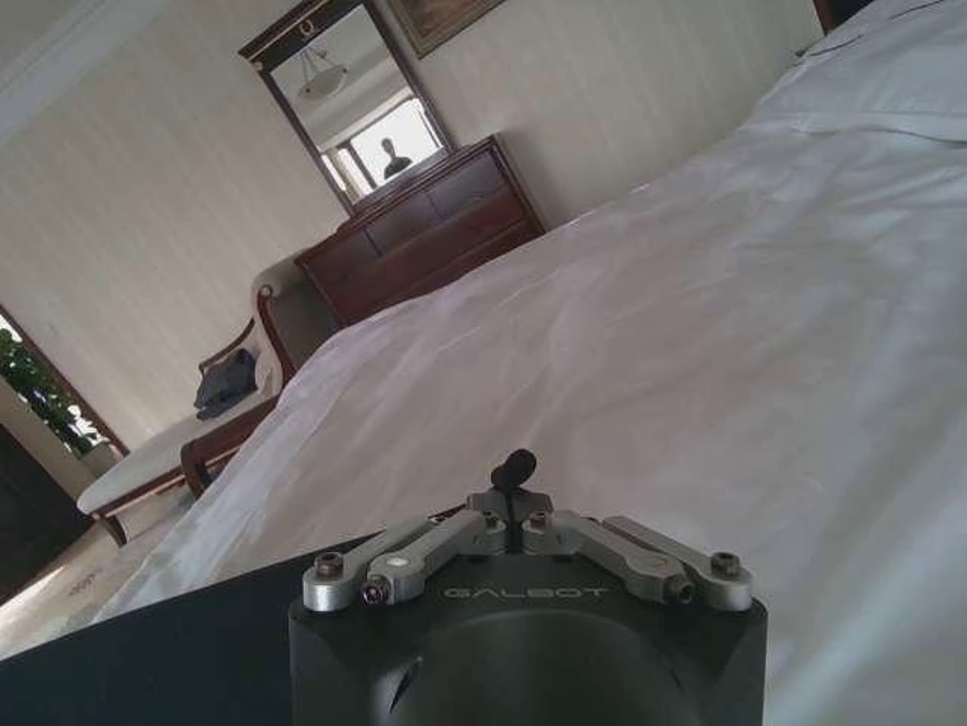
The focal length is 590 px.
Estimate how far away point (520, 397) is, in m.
0.588
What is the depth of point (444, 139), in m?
3.113
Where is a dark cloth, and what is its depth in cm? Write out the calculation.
Location: (230, 378)
Endpoints: (195, 402), (255, 366)
Size in the image = sqrt((255 - 195)^2 + (402 - 366)^2) = 70 px
True size: about 39.9 cm
Depth = focal length * true size / size in the image = 590 * 39.9 / 70 = 336.3 cm
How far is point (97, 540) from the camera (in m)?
4.001
